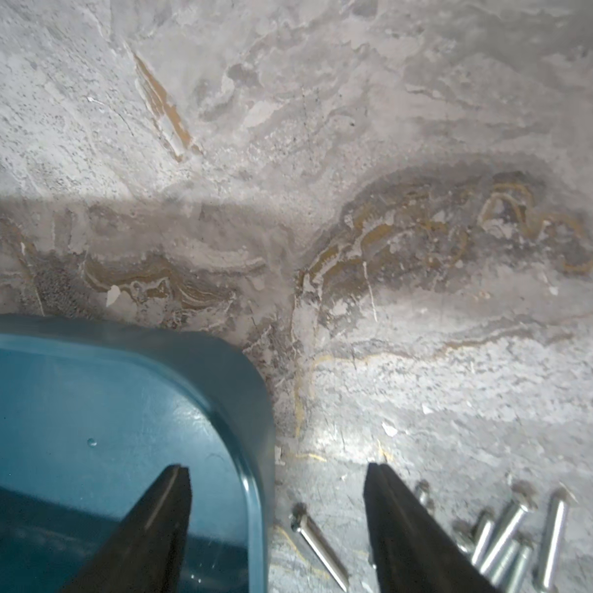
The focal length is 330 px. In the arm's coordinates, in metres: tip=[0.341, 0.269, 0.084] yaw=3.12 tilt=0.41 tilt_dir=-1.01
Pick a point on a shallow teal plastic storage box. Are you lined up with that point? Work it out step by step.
Shallow teal plastic storage box: pixel (4, 427)
Spot straight below the gripper: (317, 382)
Offset right in the image ≈ -0.202 m
Offset up in the image ≈ -0.048 m
Image right, in the arm's axes = (cos(yaw), sin(yaw)) = (cos(3.12), sin(3.12)) = (-1.000, 0.022)
Image up, in the arm's axes = (-sin(yaw), cos(yaw)) = (-0.022, -1.000)
Move = offset right × image right + offset up × image up = -0.202 × (-1.000, 0.022) + (-0.048) × (-0.022, -1.000) = (0.203, 0.044) m
Goal = tip + move = (0.341, 0.269) + (0.203, 0.044) = (0.544, 0.313) m
Distance to move = √(0.203² + 0.044²) = 0.208 m
Lined up (within 0.02 m)? 0.208 ≥ 0.02, so no
